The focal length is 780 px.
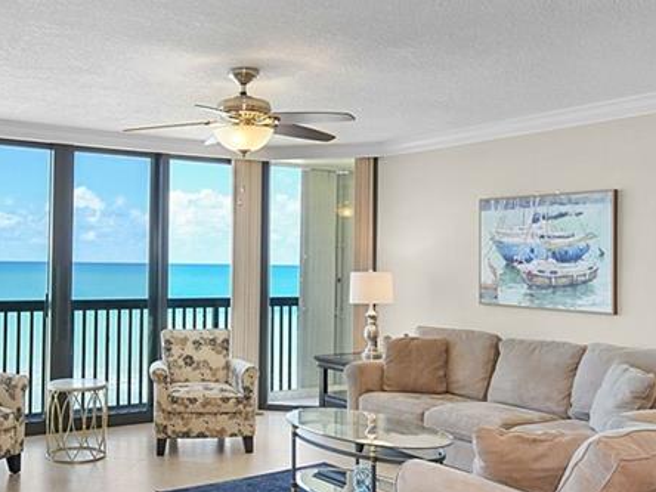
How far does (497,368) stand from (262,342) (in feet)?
7.75

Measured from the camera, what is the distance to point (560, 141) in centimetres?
582

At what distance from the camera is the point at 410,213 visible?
23.0ft

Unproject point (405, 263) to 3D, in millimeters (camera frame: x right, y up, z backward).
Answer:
(649, -156, -7045)

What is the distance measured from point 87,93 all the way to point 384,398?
9.66ft

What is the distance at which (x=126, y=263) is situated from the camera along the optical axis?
657cm

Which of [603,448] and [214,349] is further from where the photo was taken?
[214,349]

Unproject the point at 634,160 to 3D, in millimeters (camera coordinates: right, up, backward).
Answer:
(1949, 558, -5411)

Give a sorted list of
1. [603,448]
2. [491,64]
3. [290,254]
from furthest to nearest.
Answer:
[290,254] > [491,64] > [603,448]

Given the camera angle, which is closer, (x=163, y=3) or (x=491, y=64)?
(x=163, y=3)

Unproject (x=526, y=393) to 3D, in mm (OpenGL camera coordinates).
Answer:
(1289, -985, -5447)

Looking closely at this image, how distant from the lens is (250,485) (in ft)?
16.0

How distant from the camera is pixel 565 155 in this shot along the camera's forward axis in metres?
5.80

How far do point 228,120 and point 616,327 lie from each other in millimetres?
3047

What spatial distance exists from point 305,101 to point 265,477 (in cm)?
246

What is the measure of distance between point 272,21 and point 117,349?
13.3 feet

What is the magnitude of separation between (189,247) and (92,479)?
2.66m

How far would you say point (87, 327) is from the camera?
21.0 ft

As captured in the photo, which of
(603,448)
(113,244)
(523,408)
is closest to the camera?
(603,448)

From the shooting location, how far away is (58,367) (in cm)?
605

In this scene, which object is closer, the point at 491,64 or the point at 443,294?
the point at 491,64

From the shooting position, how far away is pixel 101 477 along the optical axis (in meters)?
4.87

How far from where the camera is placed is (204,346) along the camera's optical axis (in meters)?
6.05
